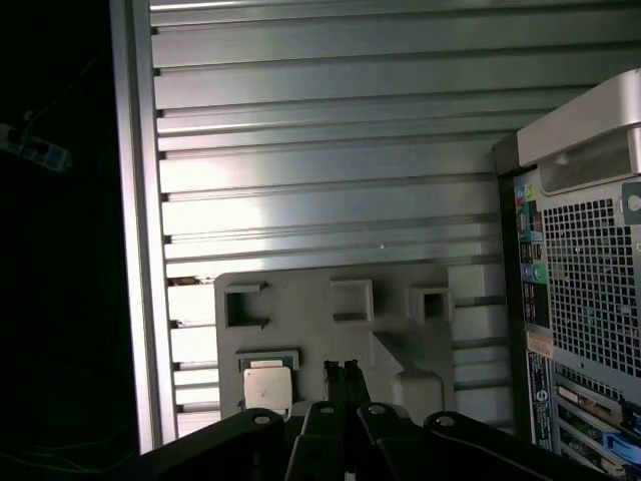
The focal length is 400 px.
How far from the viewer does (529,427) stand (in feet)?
1.179

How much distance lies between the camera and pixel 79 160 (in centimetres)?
119.0

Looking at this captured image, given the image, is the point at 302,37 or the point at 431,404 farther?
the point at 302,37

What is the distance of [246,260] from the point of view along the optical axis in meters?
0.372

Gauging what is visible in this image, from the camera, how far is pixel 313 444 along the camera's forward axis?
3.64 inches

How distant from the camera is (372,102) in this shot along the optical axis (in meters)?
0.376

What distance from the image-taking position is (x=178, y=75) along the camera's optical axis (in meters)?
0.374

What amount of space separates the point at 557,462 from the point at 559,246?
260mm

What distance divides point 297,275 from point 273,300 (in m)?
0.032

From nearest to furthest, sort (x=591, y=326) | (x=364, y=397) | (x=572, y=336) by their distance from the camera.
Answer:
(x=364, y=397)
(x=591, y=326)
(x=572, y=336)

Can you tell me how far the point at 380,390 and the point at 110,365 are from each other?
3.598 feet

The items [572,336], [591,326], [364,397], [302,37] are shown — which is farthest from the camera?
[302,37]

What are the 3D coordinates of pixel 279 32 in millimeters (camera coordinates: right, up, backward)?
(-37, 205, -375)

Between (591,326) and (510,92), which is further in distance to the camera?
(510,92)

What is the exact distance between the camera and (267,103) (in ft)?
1.229

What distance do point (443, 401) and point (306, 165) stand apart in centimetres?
23.6

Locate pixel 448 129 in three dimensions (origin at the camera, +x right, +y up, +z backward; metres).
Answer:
(0.123, 0.112, -0.376)

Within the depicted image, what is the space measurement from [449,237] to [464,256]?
0.88 inches

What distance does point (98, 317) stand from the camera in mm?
1190

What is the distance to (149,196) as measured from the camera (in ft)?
1.217

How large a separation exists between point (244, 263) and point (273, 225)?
0.044 m

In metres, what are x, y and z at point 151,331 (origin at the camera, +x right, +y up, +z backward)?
(-0.157, -0.078, -0.372)

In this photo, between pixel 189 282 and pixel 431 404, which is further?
pixel 189 282
